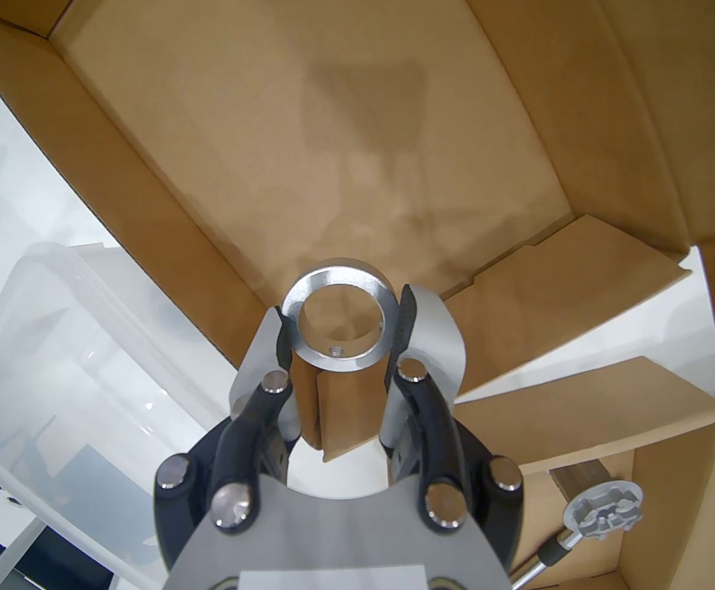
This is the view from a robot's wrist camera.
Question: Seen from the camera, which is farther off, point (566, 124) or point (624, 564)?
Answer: point (624, 564)

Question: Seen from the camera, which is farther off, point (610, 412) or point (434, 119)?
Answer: point (610, 412)

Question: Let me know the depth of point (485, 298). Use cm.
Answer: 17.8

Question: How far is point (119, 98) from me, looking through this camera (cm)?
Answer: 15.7

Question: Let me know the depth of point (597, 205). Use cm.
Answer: 15.2

